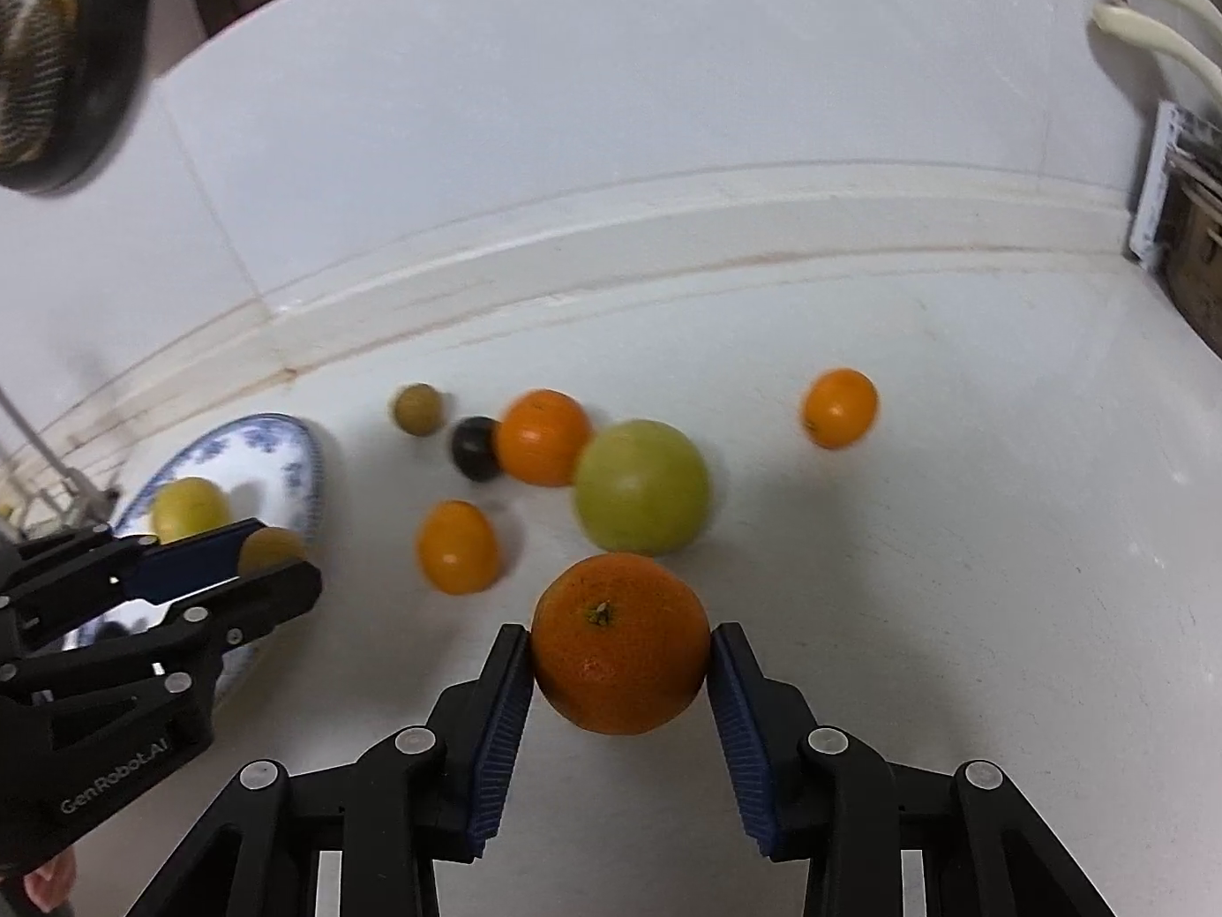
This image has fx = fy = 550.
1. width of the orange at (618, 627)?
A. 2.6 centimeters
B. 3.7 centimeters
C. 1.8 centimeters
B
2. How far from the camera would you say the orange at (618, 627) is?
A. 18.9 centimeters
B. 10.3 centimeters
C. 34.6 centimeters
B
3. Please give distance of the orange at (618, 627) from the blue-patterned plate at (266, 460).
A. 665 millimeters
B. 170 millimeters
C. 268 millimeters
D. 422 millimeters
C
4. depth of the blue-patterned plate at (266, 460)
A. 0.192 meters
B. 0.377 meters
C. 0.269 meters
C
